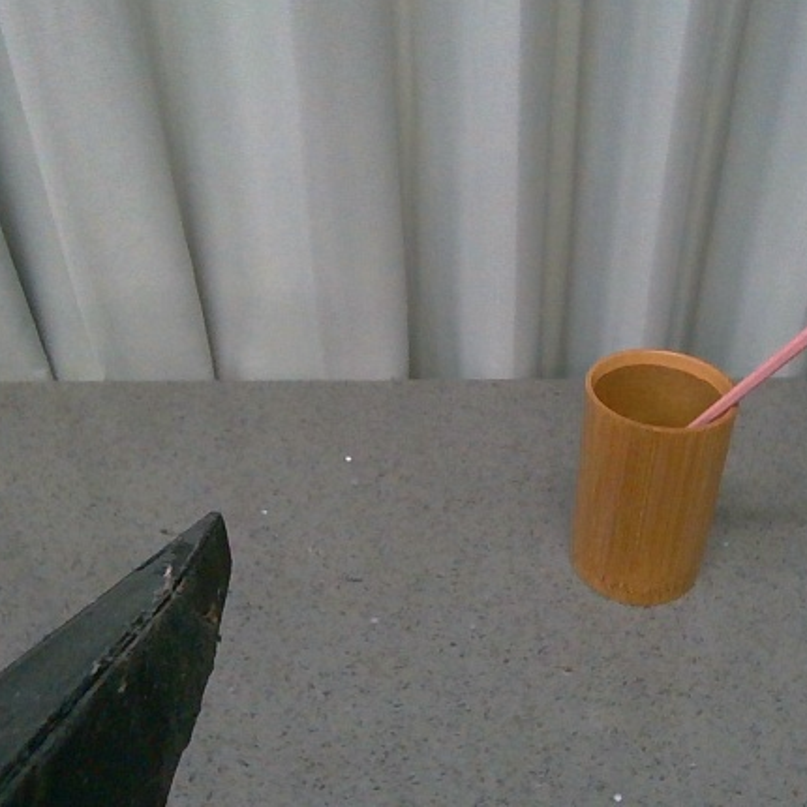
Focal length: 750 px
- how far till the fingertips are even with the holder @ (652,479)
Tell me briefly.
- Estimated 23.0 centimeters.
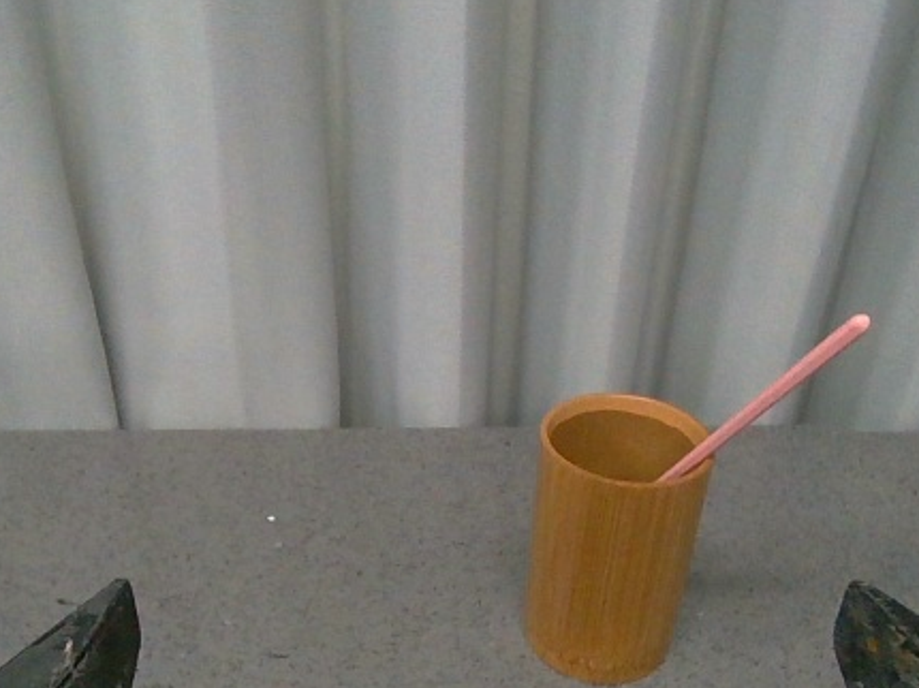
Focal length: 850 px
- how far till the fingertips are even with the orange-brown holder @ (616,535)
Tell me briefly.
- Estimated 23.2 centimeters.
